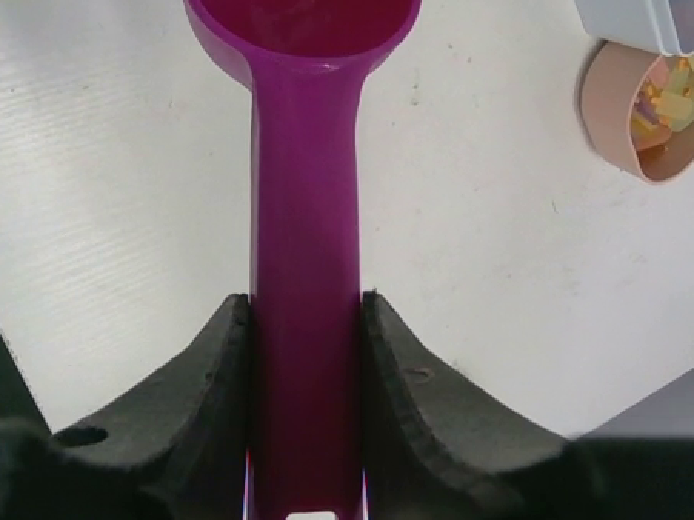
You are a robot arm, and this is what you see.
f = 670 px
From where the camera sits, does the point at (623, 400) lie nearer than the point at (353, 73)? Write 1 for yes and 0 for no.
0

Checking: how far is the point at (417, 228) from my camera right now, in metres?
0.404 meters

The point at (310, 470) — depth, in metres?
0.124 meters

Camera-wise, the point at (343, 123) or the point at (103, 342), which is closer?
the point at (343, 123)

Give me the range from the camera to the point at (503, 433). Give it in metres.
0.076 meters

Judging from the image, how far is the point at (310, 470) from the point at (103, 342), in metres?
0.238 meters

